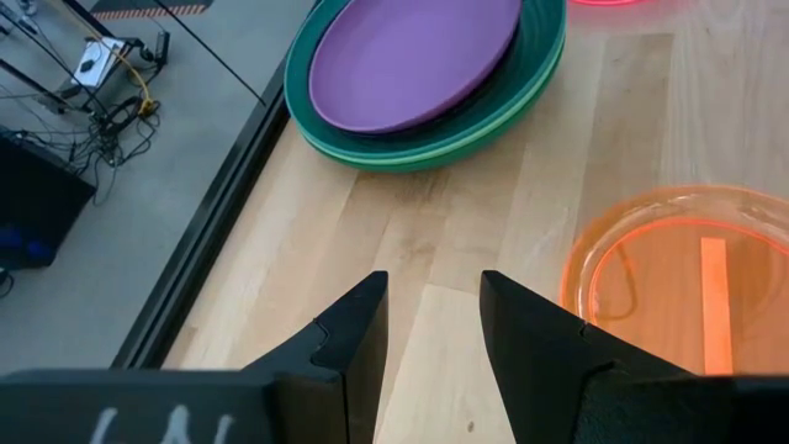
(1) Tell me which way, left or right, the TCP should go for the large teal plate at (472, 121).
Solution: The side of the gripper that the large teal plate at (472, 121) is on is the right.
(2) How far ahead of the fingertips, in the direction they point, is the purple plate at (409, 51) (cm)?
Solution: Ignoring sideways offset, the purple plate at (409, 51) is ahead of the fingertips along the tool axis by 29.9cm.
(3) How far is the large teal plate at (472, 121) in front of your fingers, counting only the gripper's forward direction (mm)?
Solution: The fingertips would draw level with the large teal plate at (472, 121) after a forward move of 206mm.
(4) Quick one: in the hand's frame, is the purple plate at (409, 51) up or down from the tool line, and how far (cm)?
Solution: In the end effector's frame, the vertical correction needed to align with the purple plate at (409, 51) is 8.1cm up.
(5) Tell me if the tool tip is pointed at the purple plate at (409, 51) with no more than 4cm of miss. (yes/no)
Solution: no
